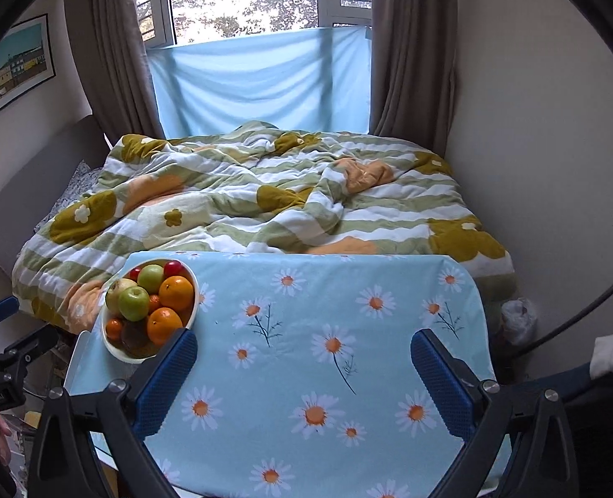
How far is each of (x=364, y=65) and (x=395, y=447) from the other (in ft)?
5.258

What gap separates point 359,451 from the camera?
23.6cm

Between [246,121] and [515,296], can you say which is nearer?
[515,296]

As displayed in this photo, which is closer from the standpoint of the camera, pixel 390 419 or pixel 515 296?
pixel 390 419

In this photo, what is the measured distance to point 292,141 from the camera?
3.705 feet

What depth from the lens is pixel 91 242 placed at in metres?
0.694

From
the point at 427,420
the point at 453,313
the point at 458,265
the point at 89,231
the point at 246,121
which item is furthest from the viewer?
the point at 246,121

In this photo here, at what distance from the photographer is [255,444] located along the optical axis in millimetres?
244

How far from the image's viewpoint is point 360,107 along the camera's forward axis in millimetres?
1354

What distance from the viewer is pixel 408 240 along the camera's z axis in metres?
0.650

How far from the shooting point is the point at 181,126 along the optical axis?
140.3cm

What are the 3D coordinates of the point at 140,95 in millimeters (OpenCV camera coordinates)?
(-953, -908, 1048)

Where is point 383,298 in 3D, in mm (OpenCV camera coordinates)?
(122, 78, 390)

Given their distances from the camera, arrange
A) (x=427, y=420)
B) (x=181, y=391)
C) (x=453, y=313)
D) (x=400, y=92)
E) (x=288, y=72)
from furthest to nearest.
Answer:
(x=288, y=72) > (x=400, y=92) > (x=453, y=313) > (x=181, y=391) > (x=427, y=420)

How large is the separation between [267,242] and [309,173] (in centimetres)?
44.4

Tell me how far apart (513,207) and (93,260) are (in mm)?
1520

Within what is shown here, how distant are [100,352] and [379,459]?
46.7cm

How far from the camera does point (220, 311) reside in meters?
0.380

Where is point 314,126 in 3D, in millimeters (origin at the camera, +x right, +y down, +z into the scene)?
(50, -751, 1447)

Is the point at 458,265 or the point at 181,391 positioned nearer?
the point at 181,391

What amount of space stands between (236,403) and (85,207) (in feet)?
3.132

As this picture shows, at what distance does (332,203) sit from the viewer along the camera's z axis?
796mm

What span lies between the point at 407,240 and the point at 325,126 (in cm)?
109.1
